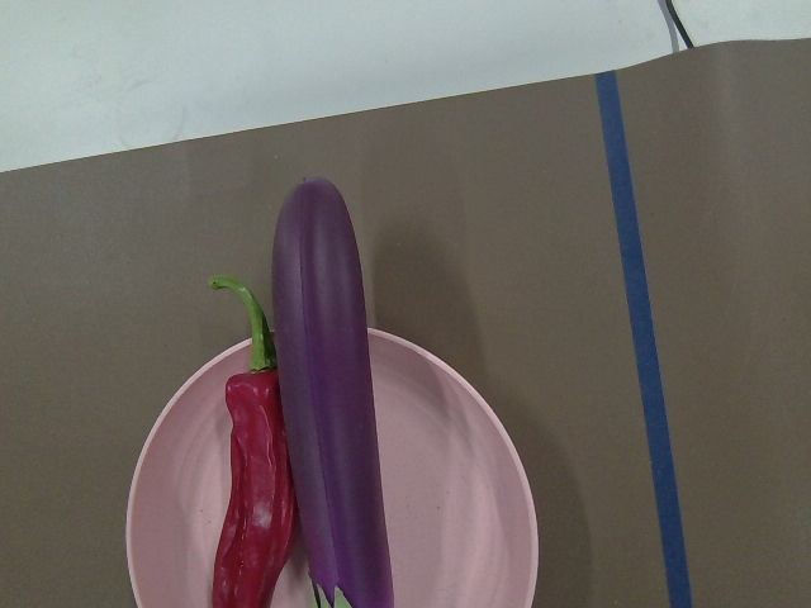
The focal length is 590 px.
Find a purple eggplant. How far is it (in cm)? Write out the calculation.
Pixel: (319, 309)
Endpoints: (282, 400), (371, 391)
Span in pixels = √((371 − 282)² + (400 − 391)²) = 89 px
Real span ≈ 3.9 cm
Distance from the camera = focal length × real span / span in pixels = 590 × 3.9 / 89 = 25.9 cm
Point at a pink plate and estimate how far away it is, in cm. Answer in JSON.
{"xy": [460, 513], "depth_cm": 29.2}
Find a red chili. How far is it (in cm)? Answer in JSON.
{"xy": [257, 526], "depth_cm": 27.3}
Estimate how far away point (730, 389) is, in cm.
28.2
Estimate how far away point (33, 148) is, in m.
0.471
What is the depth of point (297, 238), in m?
0.253
